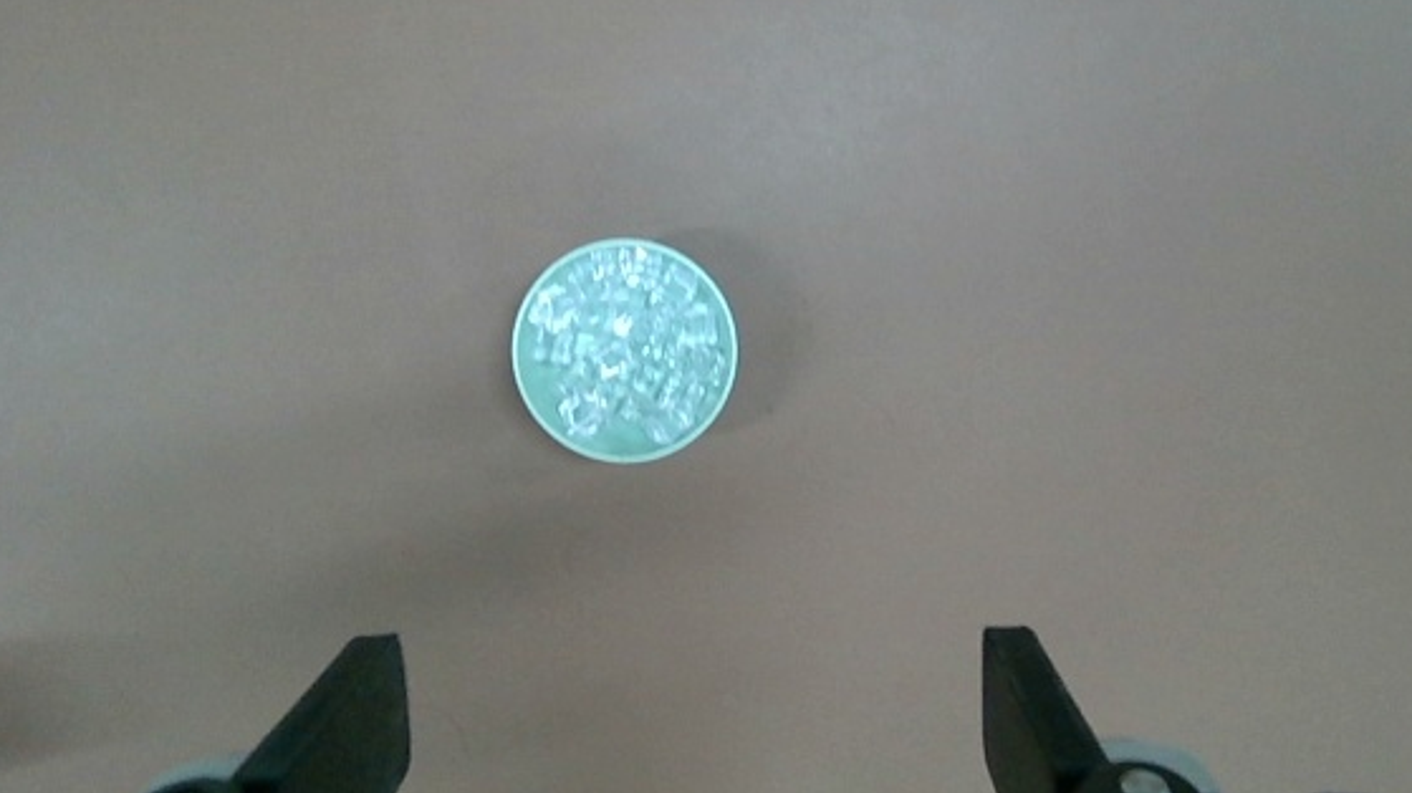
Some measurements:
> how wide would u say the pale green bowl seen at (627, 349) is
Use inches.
5.4 in
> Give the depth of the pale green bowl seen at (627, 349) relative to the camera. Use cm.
61.1 cm
